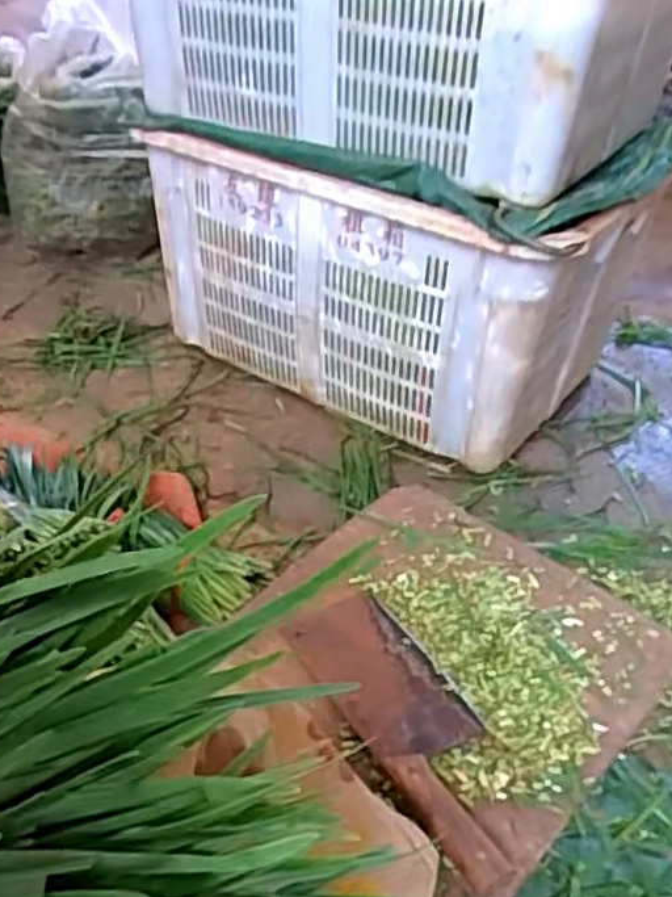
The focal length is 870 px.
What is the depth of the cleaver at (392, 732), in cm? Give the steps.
Edge pixels: (312, 607), (508, 870)
Physical span ≈ 26.8 cm
Span in pixels = sqrt((508 - 312)^2 + (870 - 607)^2) = 328 px
Distance = focal length * physical span / span in pixels = 870 * 26.8 / 328 = 71.1 cm
